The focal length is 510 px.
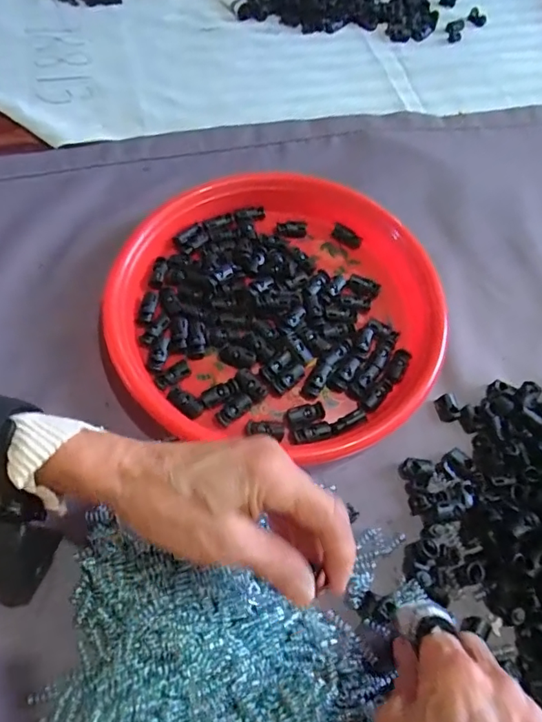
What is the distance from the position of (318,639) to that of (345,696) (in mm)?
32

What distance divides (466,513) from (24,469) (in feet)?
0.905

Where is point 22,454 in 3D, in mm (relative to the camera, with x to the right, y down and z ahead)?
(-117, 44, 241)

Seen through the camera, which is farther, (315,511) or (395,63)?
(395,63)

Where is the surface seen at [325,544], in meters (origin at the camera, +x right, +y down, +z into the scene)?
(0.026, 0.089, 0.248)

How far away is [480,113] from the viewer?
1.807 ft

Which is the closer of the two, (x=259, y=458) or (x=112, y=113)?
(x=259, y=458)

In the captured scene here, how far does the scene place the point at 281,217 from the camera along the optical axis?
457 mm

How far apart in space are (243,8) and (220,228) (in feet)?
1.138

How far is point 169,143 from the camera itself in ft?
1.614

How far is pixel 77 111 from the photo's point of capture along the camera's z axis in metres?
0.515

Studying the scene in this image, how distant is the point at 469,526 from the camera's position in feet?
1.136

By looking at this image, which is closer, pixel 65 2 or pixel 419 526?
pixel 419 526

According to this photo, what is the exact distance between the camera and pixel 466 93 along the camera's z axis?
0.561 metres

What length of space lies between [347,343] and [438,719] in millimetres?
245

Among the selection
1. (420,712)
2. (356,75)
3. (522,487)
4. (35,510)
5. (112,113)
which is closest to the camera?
(420,712)

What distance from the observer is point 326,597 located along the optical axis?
0.324 metres

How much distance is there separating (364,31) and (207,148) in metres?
0.267

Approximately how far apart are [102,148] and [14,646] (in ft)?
1.351

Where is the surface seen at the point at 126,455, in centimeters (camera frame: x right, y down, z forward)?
(-7.0, 4.6, 24.7)

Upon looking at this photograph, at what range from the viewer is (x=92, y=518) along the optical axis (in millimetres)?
330

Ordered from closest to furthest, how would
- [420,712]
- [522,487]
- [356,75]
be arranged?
[420,712] → [522,487] → [356,75]

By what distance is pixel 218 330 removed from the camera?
1.282ft
